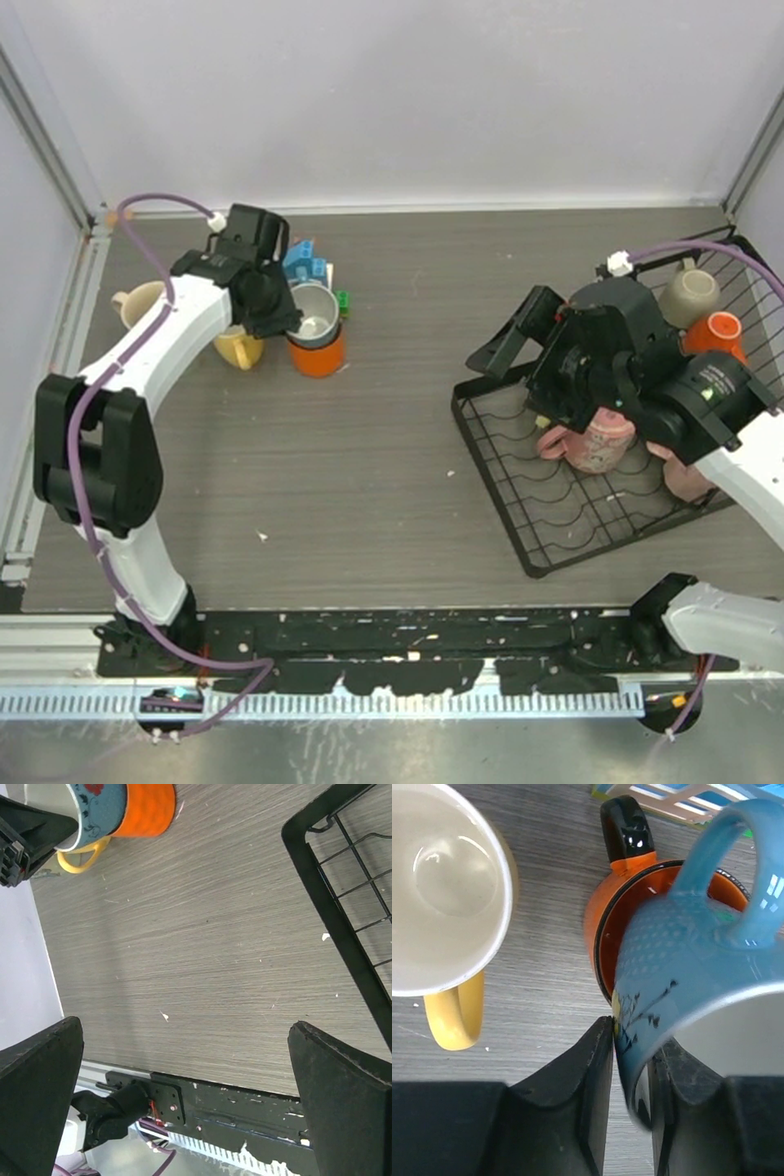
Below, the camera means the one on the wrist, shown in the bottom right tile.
Operator: How far would the fingers have to move in a straight line to touch the orange cup at x=600, y=935?
a: 73mm b: 43mm
Robot: b
Operator: How far is the blue cup at x=697, y=964 from the end effector fingertips?
a: 107mm b: 53mm
Robot: b
